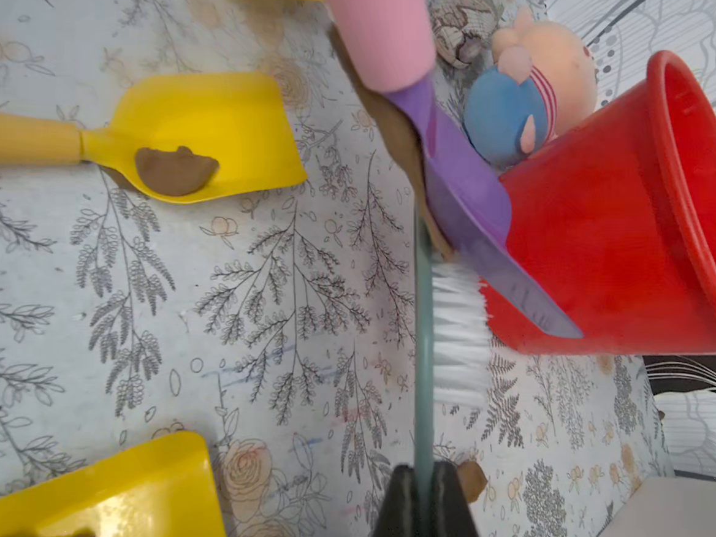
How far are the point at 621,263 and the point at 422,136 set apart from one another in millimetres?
198

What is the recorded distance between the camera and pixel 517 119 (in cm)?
33.7

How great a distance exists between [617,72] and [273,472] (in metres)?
0.652

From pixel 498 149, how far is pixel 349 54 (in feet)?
1.022

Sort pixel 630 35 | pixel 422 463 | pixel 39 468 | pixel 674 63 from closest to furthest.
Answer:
pixel 422 463, pixel 39 468, pixel 674 63, pixel 630 35

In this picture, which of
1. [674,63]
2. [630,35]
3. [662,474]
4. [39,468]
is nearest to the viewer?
[39,468]

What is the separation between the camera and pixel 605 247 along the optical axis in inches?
9.15

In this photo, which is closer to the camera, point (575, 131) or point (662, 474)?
point (575, 131)

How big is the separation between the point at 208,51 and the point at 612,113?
10.05 inches

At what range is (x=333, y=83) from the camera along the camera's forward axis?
0.312m

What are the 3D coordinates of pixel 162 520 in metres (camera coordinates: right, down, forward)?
(-0.077, 0.095, 0.188)

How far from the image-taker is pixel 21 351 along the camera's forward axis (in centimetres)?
18.8

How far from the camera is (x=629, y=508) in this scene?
0.397m

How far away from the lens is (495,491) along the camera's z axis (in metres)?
0.312

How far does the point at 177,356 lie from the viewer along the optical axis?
0.217 meters

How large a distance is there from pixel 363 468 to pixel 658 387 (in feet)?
1.671

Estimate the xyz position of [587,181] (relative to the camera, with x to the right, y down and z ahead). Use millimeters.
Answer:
(146, -52, 240)

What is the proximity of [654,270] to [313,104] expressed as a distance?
0.243 meters

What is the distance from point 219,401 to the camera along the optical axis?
22.2cm

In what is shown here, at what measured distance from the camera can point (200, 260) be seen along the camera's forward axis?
233 mm

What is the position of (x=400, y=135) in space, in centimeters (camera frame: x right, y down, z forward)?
(1.0, -2.9, 9.3)

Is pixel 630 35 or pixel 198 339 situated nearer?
pixel 198 339
